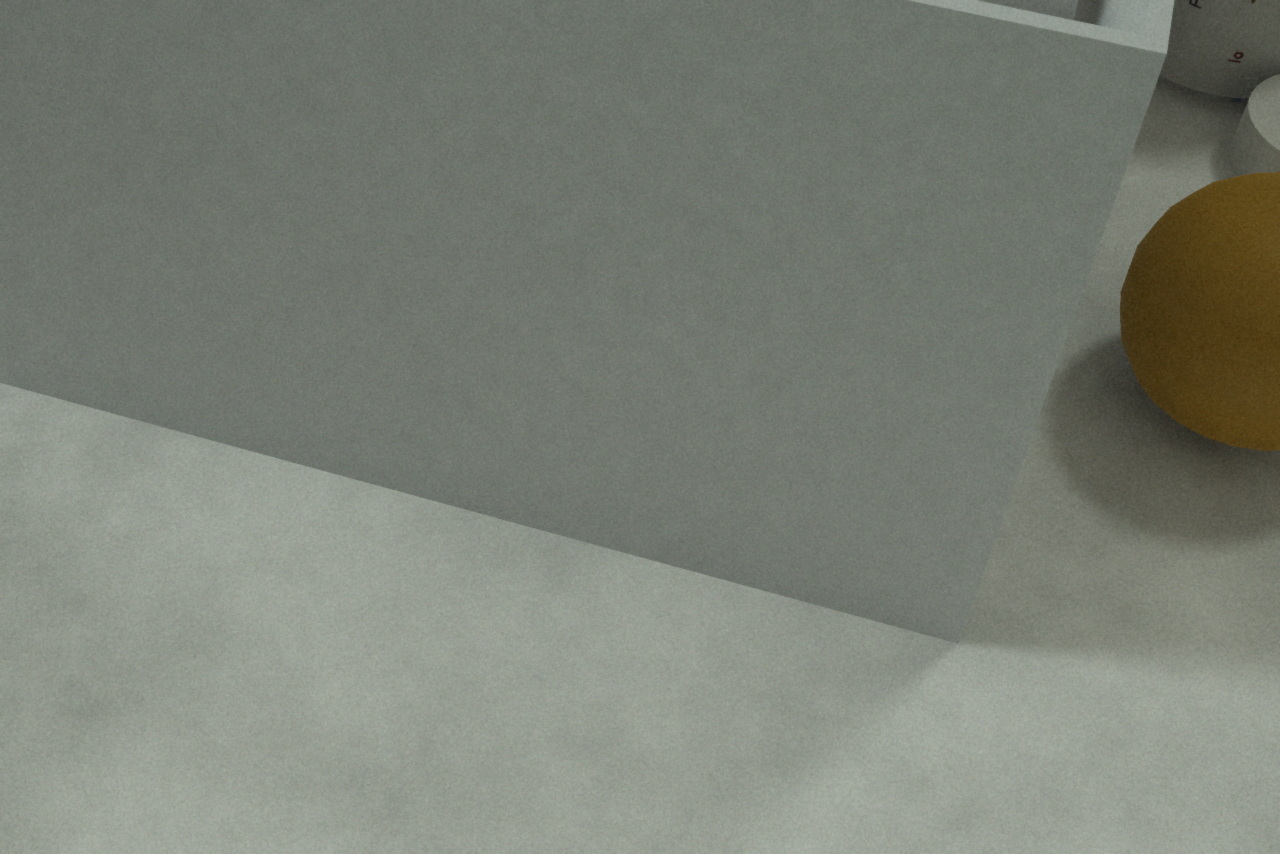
Between the spot at pixel (798, 32) and the spot at pixel (594, 693), the more distant from the lens is the spot at pixel (594, 693).
The spot at pixel (757, 727) is at a depth of 36.4 cm.
The estimated distance from the spot at pixel (594, 693) to the spot at pixel (798, 32) is 16.6 cm.
The spot at pixel (77, 90) sits 33.3 cm from the camera.
The camera sees the spot at pixel (45, 573) at a depth of 38.3 cm.
A straight line from the spot at pixel (77, 90) to the spot at pixel (757, 727) would be 20.3 cm long.
